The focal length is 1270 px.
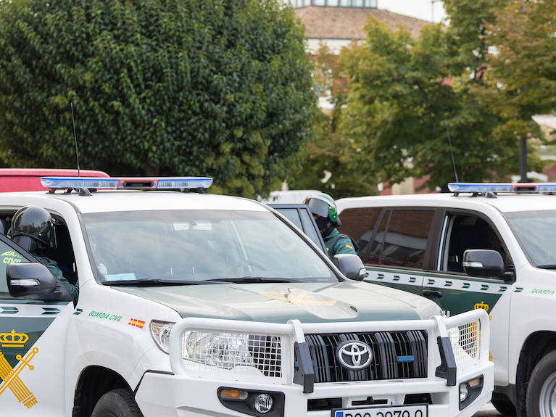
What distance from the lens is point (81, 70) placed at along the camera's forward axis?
2294 centimetres

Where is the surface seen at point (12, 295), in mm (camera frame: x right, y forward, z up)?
(-1461, 7045, -480)

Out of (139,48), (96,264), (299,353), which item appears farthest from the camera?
(139,48)

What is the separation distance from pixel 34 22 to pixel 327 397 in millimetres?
18990

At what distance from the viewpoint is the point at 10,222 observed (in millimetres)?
8224

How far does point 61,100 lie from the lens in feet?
75.8

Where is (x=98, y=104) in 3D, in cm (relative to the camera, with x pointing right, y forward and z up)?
(-322, 2310, 186)

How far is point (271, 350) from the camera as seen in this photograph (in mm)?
6196

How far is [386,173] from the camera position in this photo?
40491 mm

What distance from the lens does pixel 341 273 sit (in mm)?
7702

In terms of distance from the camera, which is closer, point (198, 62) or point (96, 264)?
point (96, 264)

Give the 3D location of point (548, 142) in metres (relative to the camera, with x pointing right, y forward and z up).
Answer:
(7.35, 34.53, 1.80)

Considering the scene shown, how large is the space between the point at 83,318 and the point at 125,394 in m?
0.61

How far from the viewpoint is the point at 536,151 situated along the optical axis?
42.4m

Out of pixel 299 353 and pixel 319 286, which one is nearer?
pixel 299 353

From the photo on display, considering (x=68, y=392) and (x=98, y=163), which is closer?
(x=68, y=392)

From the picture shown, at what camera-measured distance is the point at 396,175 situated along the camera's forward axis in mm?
40480

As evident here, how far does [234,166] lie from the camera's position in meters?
24.2

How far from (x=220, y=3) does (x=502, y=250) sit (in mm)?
15082

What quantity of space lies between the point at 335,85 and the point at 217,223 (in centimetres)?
4574

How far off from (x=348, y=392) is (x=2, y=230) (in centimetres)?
268

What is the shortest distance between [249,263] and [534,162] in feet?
113

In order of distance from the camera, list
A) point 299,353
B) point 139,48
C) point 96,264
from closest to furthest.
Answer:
point 299,353 → point 96,264 → point 139,48
